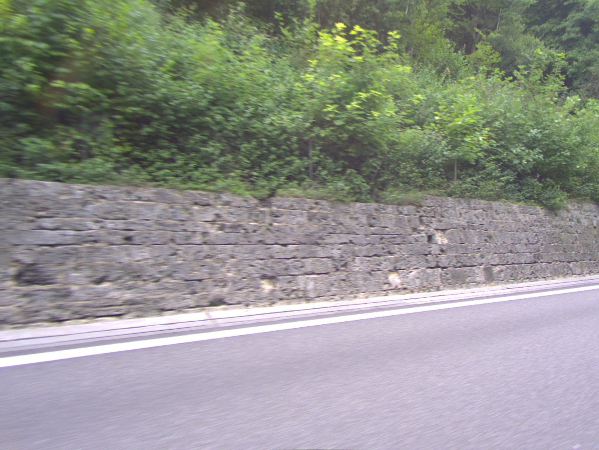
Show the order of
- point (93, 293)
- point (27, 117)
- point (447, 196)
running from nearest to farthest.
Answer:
point (93, 293) → point (27, 117) → point (447, 196)

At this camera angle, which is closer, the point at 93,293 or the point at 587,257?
the point at 93,293

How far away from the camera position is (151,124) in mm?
7091

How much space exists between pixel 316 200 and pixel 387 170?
7.78 feet

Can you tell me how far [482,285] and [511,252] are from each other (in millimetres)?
1845

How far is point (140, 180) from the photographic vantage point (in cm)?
638

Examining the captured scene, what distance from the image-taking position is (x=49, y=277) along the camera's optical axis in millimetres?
5332

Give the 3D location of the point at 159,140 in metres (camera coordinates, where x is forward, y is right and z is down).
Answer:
(8.30, -3.07, -1.77)

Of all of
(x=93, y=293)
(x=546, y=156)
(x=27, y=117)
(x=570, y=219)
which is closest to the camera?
(x=93, y=293)

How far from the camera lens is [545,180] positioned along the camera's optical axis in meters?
12.3

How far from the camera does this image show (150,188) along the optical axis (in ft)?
20.6

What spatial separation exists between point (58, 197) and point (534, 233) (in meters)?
12.5

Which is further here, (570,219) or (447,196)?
(570,219)

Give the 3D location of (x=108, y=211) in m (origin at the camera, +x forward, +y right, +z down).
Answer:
(5.86, -2.95, -0.20)

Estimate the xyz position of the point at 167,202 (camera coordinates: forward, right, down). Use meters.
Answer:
(6.34, -2.21, -0.36)

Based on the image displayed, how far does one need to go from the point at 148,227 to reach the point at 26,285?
1.73m

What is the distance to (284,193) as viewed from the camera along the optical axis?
763 cm

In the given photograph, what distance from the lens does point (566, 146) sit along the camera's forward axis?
12.0m

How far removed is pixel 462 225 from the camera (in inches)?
386

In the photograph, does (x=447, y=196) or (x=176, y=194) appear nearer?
(x=176, y=194)

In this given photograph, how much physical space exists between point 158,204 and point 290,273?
2622mm

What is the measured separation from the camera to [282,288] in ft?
22.8

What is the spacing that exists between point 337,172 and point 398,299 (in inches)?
125
